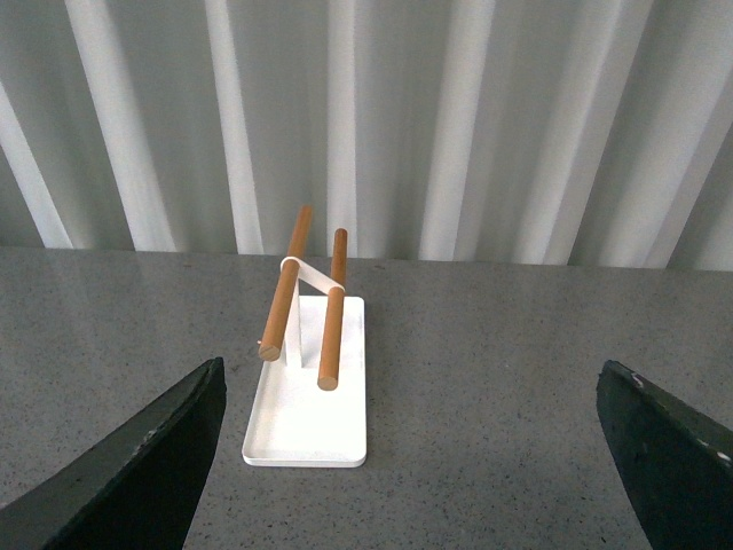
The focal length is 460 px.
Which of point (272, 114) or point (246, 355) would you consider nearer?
point (246, 355)

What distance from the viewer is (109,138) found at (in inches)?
23.29

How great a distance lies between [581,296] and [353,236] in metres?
0.34

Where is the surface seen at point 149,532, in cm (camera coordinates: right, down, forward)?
(-3.4, 4.0, 7.2)

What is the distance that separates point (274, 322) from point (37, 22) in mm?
521

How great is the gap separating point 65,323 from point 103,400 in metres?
0.16

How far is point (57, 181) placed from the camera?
634 mm

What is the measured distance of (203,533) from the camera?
33.9 centimetres

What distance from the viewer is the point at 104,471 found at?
0.07 m

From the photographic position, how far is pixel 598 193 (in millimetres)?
690

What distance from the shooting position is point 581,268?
2.348 feet

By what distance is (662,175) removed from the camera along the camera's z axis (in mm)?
634

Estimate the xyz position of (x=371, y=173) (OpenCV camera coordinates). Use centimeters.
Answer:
(0.8, -15.0, 63.7)

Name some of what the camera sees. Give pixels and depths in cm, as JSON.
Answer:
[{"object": "tray", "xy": [309, 401], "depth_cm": 45.2}]

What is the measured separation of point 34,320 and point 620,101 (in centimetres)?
80.1

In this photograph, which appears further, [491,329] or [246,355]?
[491,329]

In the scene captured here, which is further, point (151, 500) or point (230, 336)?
point (230, 336)

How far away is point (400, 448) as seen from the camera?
412 millimetres
